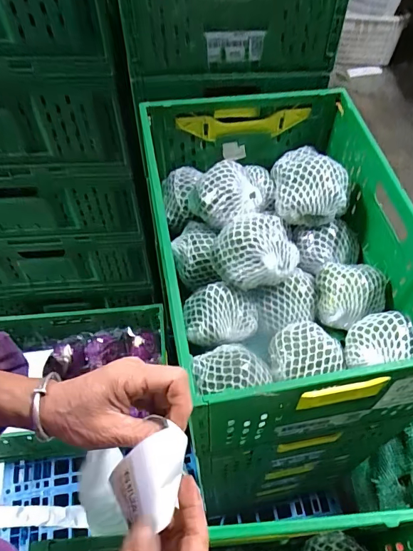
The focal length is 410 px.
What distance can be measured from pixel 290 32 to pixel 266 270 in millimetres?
468

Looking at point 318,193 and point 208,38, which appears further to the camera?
point 208,38

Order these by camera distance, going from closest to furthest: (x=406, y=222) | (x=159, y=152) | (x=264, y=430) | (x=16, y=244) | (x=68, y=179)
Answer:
1. (x=264, y=430)
2. (x=406, y=222)
3. (x=159, y=152)
4. (x=68, y=179)
5. (x=16, y=244)

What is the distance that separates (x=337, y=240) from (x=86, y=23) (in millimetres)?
714

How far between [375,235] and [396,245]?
8.0 centimetres

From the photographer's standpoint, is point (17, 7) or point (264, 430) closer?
point (264, 430)

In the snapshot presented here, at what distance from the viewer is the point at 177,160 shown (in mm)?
921

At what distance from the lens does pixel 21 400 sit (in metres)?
0.296

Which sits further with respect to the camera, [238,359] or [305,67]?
[305,67]

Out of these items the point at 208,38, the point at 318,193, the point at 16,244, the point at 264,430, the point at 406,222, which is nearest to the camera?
the point at 264,430

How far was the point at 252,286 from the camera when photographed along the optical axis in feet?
2.192

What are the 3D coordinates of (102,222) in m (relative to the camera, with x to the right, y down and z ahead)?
(-0.274, -0.119, 1.164)

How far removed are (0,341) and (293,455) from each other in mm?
581

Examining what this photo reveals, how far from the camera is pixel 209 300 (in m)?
0.661

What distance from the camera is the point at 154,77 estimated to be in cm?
87.4

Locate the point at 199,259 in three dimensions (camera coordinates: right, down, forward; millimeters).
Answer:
(-11, -16, 739)

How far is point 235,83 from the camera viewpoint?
2.956 ft

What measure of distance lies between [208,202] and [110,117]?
35.0 cm

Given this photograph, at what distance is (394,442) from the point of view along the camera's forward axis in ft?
3.142

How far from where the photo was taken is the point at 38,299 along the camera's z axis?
4.498ft

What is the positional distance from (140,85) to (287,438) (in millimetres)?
725

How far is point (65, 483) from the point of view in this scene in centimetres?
116.5

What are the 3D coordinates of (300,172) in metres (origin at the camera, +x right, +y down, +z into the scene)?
(0.167, -0.166, 0.756)
